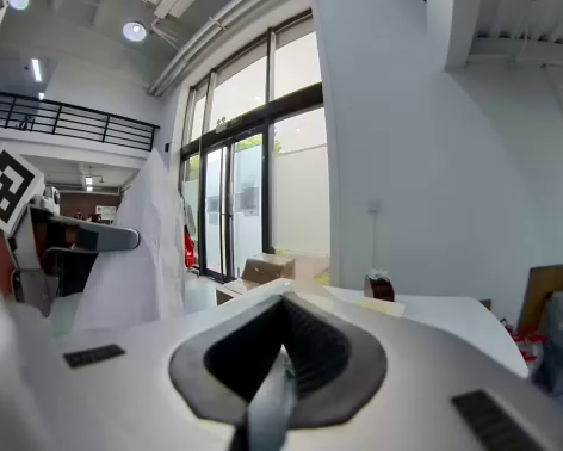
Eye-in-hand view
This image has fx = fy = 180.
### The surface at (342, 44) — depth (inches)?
Somewhere near 52.7 in.

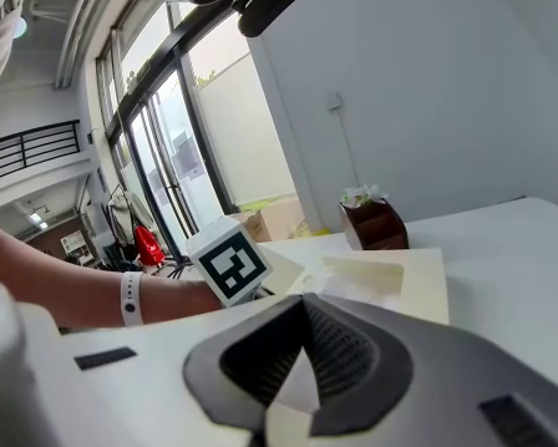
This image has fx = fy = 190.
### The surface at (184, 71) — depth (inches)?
Somewhere near 56.4 in.

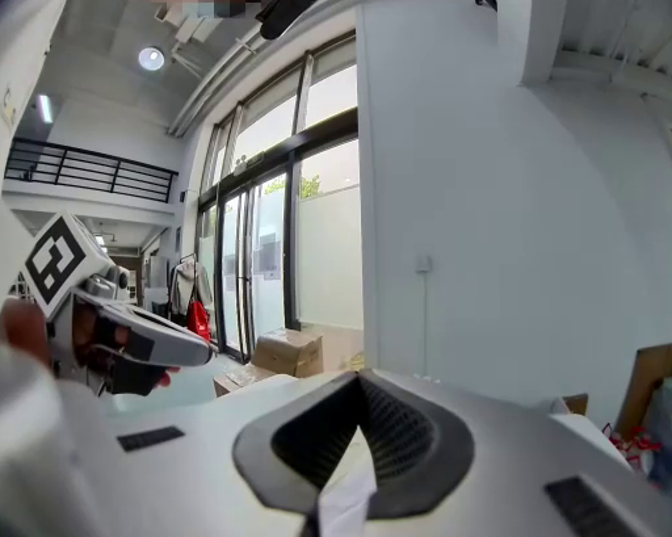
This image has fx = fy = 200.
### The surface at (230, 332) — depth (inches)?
Somewhere near 105.6 in.

